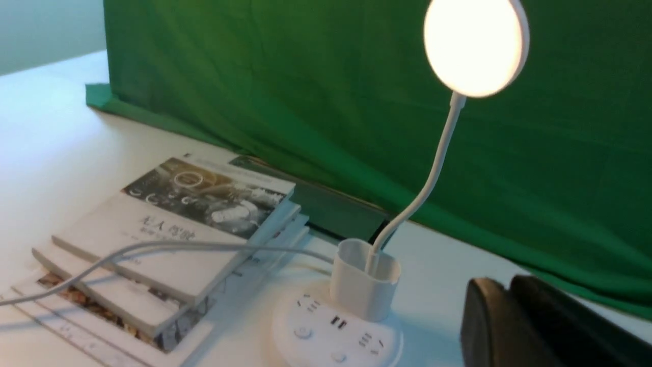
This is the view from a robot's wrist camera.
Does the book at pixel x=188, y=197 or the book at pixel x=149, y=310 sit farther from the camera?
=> The book at pixel x=188, y=197.
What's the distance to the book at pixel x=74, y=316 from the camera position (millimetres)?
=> Around 460 millimeters.
